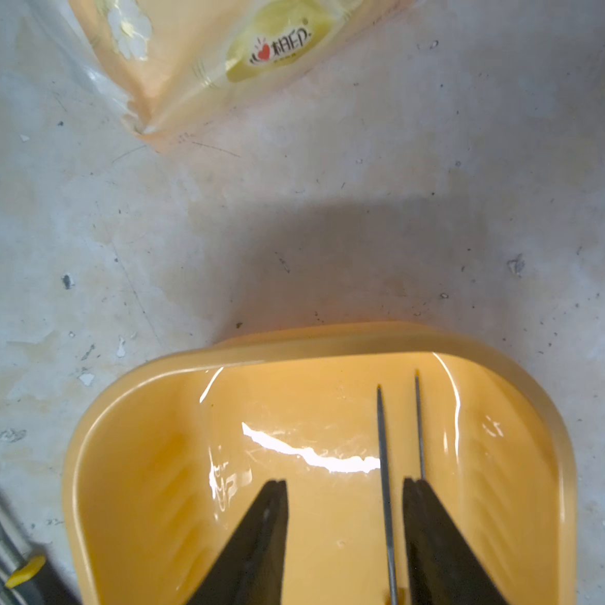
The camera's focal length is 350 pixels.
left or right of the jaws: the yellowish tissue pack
left

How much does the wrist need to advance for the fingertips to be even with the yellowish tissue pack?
7.5 centimetres

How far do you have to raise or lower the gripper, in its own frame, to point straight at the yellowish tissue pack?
up by 10.4 centimetres

